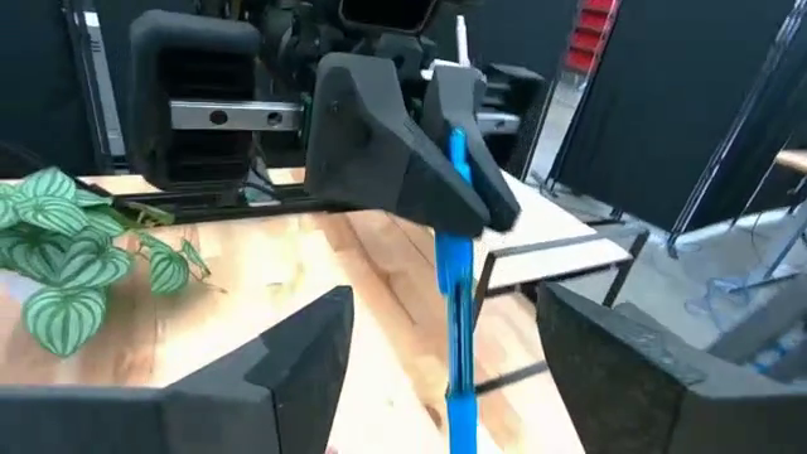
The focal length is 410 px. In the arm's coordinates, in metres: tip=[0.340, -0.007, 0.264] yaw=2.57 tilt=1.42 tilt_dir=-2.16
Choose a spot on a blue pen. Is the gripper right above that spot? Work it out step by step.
Blue pen: pixel (455, 273)
Going straight down, the gripper lands: below the picture
Error right in the picture ~ 0.007 m
Error up in the picture ~ 0.025 m
Picture right, in the arm's axes = (cos(yaw), sin(yaw)) = (cos(2.57), sin(2.57)) = (-0.841, 0.541)
Picture up, in the arm's axes = (-sin(yaw), cos(yaw)) = (-0.541, -0.841)
Move = error right * picture right + error up * picture up = 0.007 * (-0.841, 0.541) + 0.025 * (-0.541, -0.841) = (-0.019, -0.017) m
New position = tip + move = (0.340, -0.007) + (-0.019, -0.017) = (0.321, -0.024) m
Length of the move = sqrt((-0.019)**2 + (-0.017)**2) = 0.025 m
Lined up (within 0.02 m)? 0.025 >= 0.02, so no
